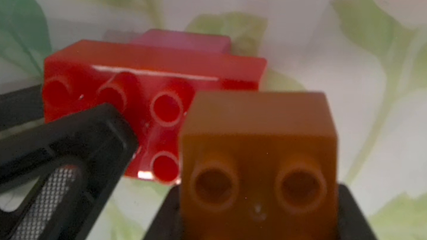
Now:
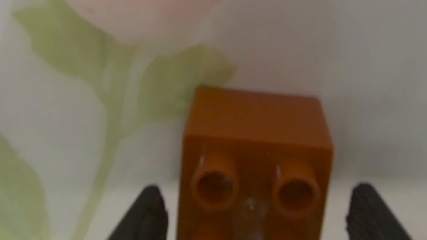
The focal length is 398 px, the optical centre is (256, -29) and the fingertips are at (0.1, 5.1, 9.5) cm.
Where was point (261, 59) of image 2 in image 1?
out of view
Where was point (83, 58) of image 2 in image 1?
[375, 37]
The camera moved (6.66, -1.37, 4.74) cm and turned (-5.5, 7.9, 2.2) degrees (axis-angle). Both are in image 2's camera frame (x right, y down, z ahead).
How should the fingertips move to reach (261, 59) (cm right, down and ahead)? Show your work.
Same point in image 1: out of view, so can't triangulate
Depth ≈ 10.0 cm
Right of the camera = (x - centre x) · depth / focal length = (261 - 256) · 10.0 / 398 = 0.1 cm
Down from the camera = (y - centre y) · depth / focal length = (59 - (-29)) · 10.0 / 398 = 2.2 cm
From the fingertips = (right, down, depth) - fingertips = (0.1, 2.2, 10.0) - (0.1, 5.1, 9.5) = (0.0, -2.9, 0.5) cm
If I closed now, would that point be between the fingertips? no
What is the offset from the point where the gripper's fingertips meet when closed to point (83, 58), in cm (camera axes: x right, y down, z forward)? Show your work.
Same point in image 1: (375, 37)
Lens distortion: small
With the camera's turn undone = (375, 37) rotated by (5.5, -7.9, -2.2) degrees = (318, -7)
Disparity in x = 318 - 83 = 235 px
Pixels from centre = 318 - 256 = 62 px
Depth = (focal length · move right - pixels from centre · move ahead) / disparity = (398 · 6.66 - 62 · 4.74) / 235 = (2650.68 - 293.88) / 235 = 2356.8 / 235 = 10.0 cm
Right of the camera ≈ -4.4 cm
Down from the camera ≈ 2.0 cm
From the fingertips = (right, down, depth) - fingertips = (-4.4, 2.0, 10.0) - (0.1, 5.1, 9.5) = (-4.5, -3.1, 0.5) cm
If I closed now, would that point be between the fingertips? no
